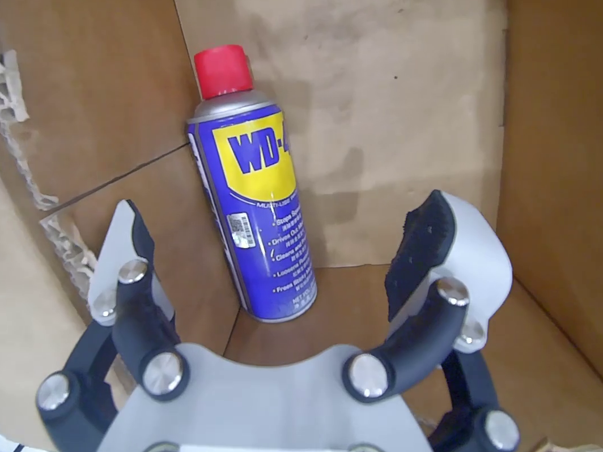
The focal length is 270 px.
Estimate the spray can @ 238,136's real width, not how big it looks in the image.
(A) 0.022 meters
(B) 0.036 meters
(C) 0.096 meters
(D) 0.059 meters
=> D
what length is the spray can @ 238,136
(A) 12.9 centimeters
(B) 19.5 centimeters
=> B
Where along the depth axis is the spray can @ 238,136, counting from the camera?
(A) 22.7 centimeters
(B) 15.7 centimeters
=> B
